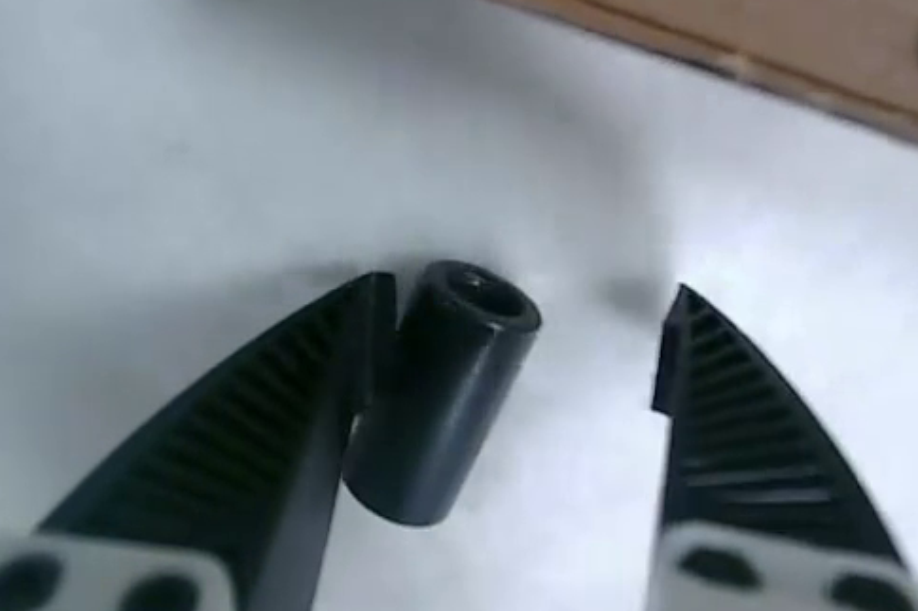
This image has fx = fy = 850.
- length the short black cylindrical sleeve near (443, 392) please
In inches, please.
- It's 1.6 in long.
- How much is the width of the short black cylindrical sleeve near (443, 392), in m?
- Close to 0.017 m.
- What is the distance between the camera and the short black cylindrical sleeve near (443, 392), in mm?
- The short black cylindrical sleeve near (443, 392) sits about 121 mm away.
